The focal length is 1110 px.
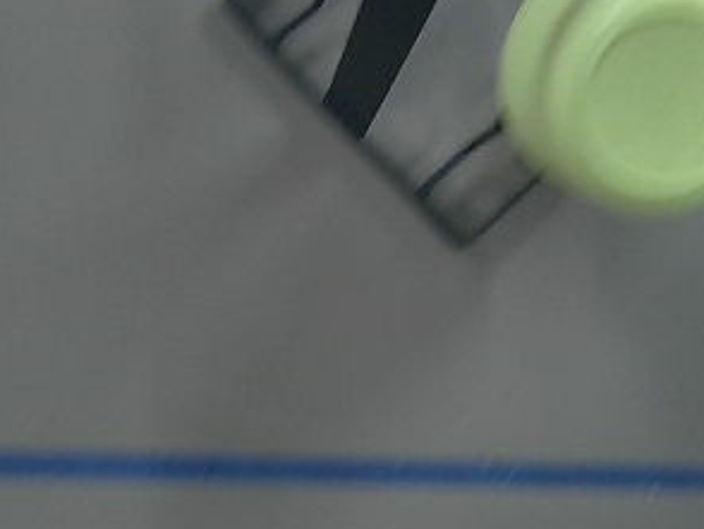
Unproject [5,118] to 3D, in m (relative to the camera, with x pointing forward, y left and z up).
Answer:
(0.419, 0.128, 0.054)

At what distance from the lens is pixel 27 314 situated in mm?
409

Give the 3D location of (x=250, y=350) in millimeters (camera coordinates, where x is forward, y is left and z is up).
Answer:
(419, 38, -33)

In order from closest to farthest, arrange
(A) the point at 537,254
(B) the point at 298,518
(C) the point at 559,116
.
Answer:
(C) the point at 559,116, (B) the point at 298,518, (A) the point at 537,254

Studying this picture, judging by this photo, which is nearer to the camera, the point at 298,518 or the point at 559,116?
the point at 559,116

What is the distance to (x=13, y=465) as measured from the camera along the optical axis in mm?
401

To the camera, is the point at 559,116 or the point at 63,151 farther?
the point at 63,151

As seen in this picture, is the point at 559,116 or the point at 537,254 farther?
the point at 537,254

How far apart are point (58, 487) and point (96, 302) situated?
6.9 centimetres

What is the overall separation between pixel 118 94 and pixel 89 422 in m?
0.123

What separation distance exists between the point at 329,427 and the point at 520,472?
0.252 ft

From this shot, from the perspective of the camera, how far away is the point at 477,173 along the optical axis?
1.437 feet

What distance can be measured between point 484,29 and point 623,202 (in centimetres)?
17.4

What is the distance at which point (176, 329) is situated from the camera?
1.365ft

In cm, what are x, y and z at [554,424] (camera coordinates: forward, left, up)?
(43.1, -7.9, -6.3)

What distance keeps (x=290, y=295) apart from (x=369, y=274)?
0.104ft

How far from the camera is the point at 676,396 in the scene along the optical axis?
0.440 m

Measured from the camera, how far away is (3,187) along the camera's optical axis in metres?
0.415

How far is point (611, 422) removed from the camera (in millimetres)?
435

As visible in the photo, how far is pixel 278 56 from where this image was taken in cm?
43.4

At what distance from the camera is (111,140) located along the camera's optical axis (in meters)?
0.423

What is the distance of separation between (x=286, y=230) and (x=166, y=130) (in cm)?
5.9

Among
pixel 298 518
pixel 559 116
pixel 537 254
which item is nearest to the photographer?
pixel 559 116
